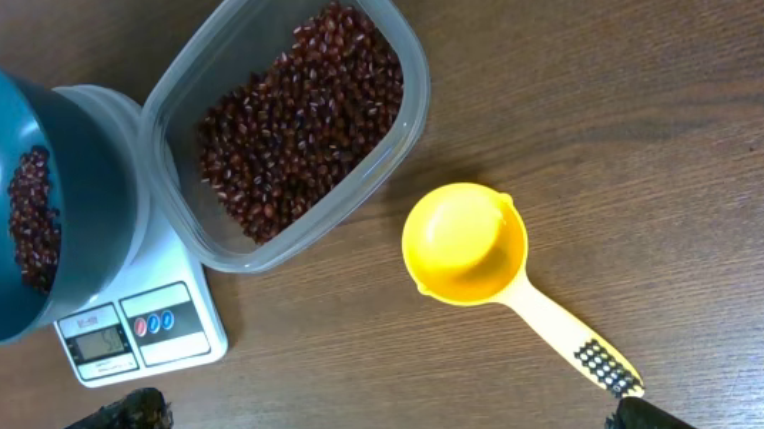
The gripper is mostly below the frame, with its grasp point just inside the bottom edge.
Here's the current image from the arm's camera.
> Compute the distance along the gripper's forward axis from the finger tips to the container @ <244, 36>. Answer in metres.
0.193 m.
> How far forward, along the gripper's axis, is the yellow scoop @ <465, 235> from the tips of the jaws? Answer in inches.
About 6.4 in, forward only.
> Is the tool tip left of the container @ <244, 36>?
No.
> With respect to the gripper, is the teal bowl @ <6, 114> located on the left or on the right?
I'm going with left.
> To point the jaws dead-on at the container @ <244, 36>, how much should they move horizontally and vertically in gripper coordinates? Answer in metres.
In the gripper frame, pointing the fingers straight at the container @ <244, 36> calls for a shift of 0.080 m to the left and 0.072 m up.
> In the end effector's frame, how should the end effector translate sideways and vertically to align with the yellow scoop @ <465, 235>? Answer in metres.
You'd move 0.038 m to the right and 0.028 m down.
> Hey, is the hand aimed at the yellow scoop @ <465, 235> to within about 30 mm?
No.
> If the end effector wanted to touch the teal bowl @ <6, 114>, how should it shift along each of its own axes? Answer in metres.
Using the gripper's own axes, the move from the fingertips to the teal bowl @ <6, 114> is 0.264 m to the left, 0.024 m up and 0.246 m forward.
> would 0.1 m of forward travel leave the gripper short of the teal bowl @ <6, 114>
Yes.
